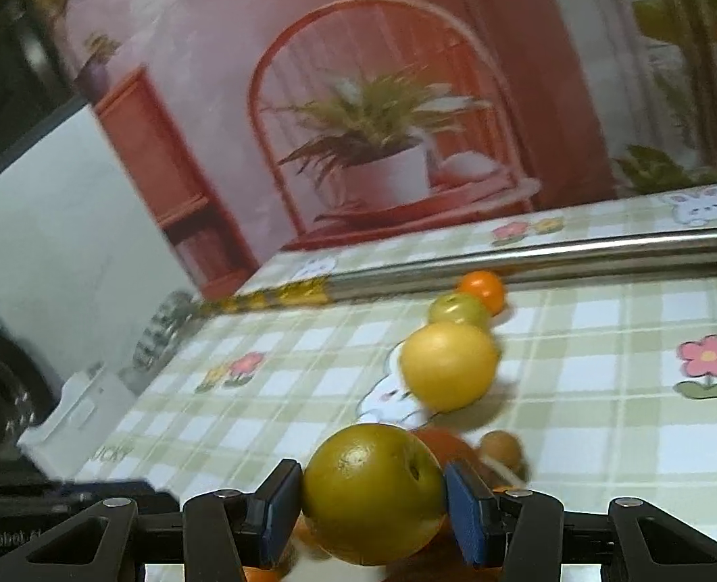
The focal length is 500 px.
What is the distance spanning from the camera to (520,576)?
62mm

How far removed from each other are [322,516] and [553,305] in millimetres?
296

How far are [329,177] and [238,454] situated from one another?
0.556 metres

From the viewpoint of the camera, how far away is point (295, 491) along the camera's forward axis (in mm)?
122

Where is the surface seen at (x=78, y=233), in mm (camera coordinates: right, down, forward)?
(-843, -196, 1363)

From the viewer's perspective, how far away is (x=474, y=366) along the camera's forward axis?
29.6 cm

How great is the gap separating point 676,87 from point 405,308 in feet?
1.596

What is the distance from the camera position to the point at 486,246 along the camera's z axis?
1.655 ft

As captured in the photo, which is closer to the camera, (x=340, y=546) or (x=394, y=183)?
(x=340, y=546)

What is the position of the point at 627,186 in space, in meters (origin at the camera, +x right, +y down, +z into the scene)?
(0.386, -0.162, 0.652)

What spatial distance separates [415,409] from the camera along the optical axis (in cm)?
33.8

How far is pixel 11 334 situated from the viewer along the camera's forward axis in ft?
4.577

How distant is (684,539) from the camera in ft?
0.213

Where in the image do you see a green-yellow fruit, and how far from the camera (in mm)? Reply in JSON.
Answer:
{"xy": [371, 493], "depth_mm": 119}

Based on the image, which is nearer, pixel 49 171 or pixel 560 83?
pixel 560 83

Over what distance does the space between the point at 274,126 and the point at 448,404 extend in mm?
643

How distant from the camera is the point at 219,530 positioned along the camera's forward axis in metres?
0.079

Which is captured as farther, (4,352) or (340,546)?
(4,352)
